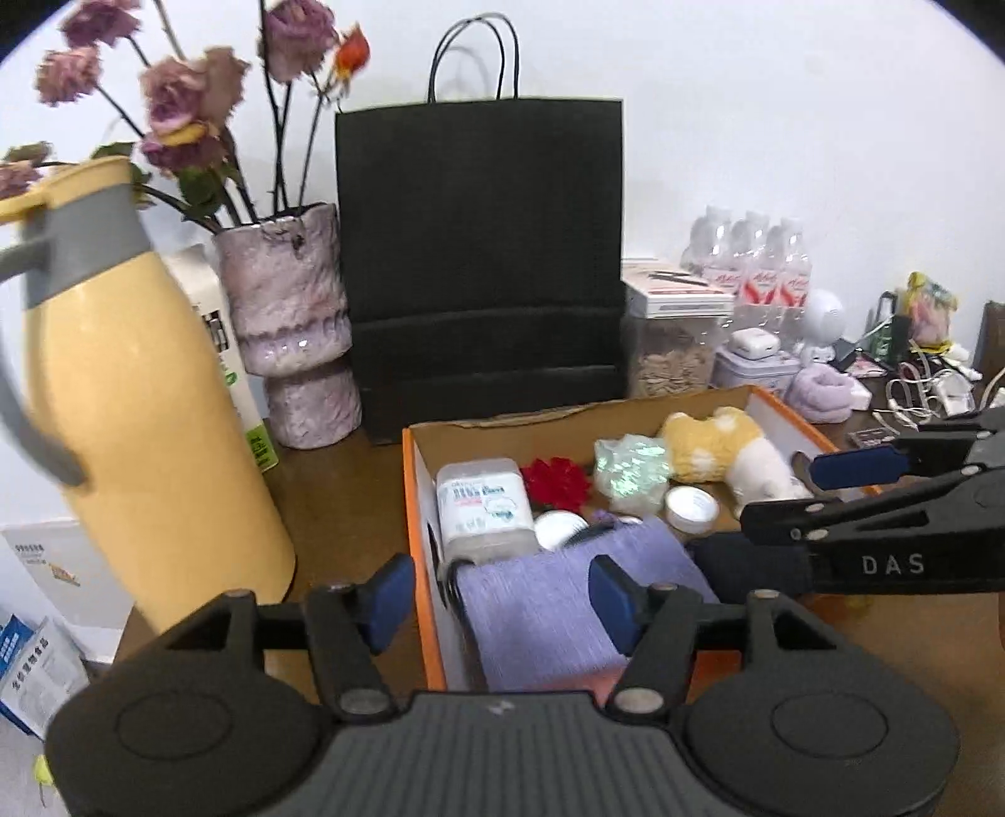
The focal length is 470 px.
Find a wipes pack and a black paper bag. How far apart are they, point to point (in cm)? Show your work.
Wipes pack: pixel (484, 501), depth ≈ 32.1 cm
Black paper bag: pixel (484, 251), depth ≈ 38.3 cm
Gap across the image ≈ 21.0 cm
Depth gap = 38.3 − 32.1 = 6.2 cm
Total distance = √(gap across the image² + depth gap²) = √(21.0² + 6.2²) = 21.9 cm
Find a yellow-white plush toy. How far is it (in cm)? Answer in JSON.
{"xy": [722, 447], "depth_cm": 36.2}
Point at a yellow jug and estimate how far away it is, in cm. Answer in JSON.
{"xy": [144, 428], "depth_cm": 18.8}
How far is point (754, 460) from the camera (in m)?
0.343
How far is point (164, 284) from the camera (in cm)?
19.6
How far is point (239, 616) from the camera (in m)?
0.082
